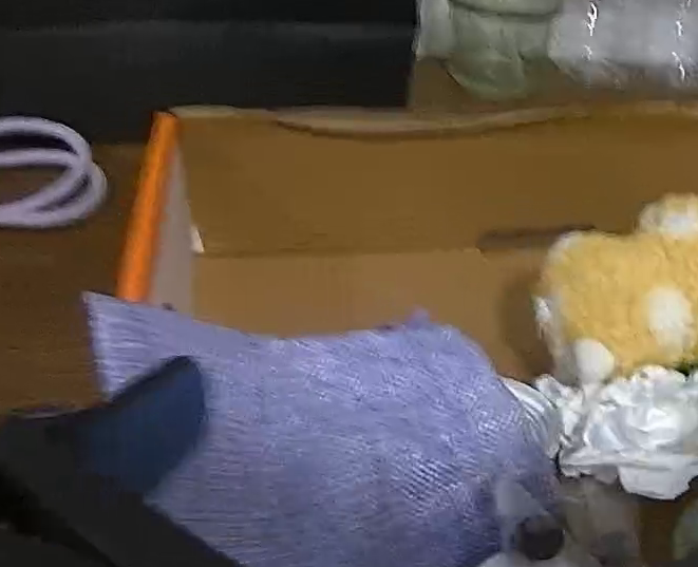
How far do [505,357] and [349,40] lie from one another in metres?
0.193

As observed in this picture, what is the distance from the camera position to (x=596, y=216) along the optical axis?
355mm

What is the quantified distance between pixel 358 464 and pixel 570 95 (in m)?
0.347

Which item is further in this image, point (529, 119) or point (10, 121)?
point (10, 121)

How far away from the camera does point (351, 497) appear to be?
0.709 ft

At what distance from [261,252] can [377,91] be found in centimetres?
13.0

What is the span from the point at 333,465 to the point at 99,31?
0.275 meters

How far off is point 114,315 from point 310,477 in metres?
0.070

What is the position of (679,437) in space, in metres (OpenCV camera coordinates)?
(0.095, 0.048, 0.216)

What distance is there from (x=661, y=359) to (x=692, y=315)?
0.067 feet

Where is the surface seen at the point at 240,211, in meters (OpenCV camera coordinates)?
(-0.046, -0.030, 0.333)

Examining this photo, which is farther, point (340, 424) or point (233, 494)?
point (340, 424)

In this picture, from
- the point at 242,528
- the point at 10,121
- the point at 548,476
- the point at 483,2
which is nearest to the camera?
the point at 242,528

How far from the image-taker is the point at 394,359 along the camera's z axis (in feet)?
0.849

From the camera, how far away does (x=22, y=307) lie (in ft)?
1.050

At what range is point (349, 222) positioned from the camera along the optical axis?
0.341 metres

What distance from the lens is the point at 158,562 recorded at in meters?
0.071

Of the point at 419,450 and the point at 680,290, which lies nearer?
the point at 419,450

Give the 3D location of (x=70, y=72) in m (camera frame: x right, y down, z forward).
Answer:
(-0.153, -0.108, 0.397)

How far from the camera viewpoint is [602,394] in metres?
0.244

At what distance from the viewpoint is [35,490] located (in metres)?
0.083

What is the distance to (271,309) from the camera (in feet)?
1.066

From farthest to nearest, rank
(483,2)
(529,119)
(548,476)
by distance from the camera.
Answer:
(483,2) → (529,119) → (548,476)
